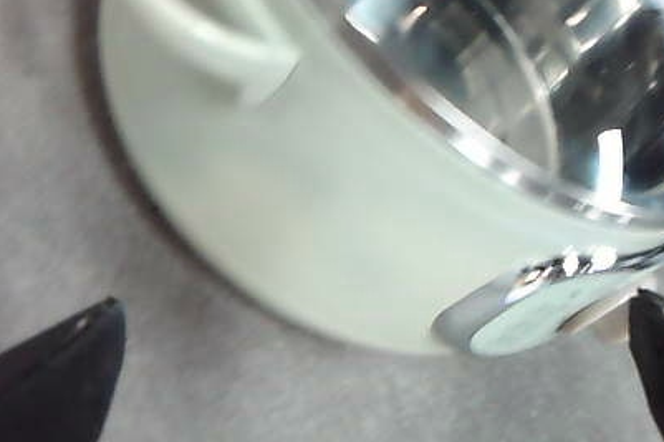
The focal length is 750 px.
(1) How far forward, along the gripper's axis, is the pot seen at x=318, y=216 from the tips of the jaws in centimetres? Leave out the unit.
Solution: 9.5
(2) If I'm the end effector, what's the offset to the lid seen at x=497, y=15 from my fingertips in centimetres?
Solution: right: 6.2, then up: 0.8, then forward: 28.3
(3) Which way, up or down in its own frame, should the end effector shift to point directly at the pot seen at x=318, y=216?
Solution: down
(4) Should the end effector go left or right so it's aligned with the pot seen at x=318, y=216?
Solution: left
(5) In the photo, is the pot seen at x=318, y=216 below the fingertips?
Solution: no
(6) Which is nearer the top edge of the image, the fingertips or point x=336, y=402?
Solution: the fingertips
